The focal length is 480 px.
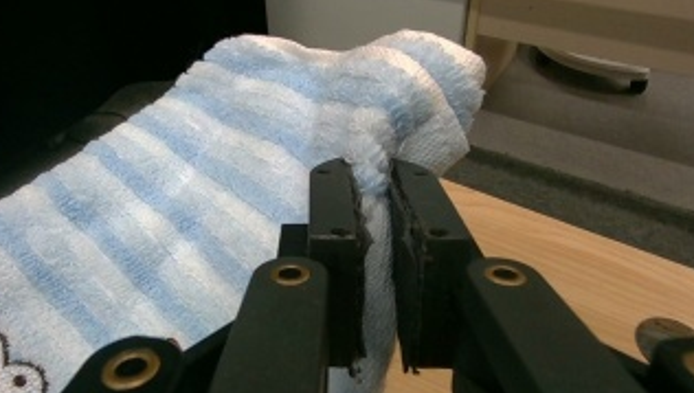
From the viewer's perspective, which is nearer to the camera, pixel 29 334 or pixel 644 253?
pixel 29 334

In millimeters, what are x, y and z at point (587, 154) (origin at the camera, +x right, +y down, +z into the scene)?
(705, -124, 1426)

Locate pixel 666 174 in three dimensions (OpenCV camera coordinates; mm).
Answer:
(885, -62, 1354)

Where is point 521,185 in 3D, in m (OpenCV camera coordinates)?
(0.485, -0.032, 1.353)

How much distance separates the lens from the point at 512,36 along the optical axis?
1.30 m

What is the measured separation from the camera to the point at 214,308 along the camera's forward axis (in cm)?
10.6

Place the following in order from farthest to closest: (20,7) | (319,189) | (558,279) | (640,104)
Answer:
(640,104) → (20,7) → (558,279) → (319,189)

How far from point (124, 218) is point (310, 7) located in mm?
1503

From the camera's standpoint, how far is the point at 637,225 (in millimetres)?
1233

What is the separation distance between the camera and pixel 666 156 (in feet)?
4.60

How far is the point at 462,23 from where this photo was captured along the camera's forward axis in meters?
1.31

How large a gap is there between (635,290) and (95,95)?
62.05 inches

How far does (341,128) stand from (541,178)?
4.455ft

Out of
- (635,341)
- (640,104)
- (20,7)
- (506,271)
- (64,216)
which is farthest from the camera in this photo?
(640,104)

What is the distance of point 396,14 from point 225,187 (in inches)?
53.89

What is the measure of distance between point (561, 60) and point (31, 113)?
5.706 feet

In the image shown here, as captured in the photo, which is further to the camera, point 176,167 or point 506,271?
point 176,167

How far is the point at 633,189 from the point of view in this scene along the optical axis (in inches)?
51.89

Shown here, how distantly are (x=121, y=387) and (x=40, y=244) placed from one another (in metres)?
0.09

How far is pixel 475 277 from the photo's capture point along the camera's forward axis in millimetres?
69

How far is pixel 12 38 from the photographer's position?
1.21 m

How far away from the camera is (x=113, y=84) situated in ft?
5.01

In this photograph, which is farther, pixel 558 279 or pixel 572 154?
pixel 572 154
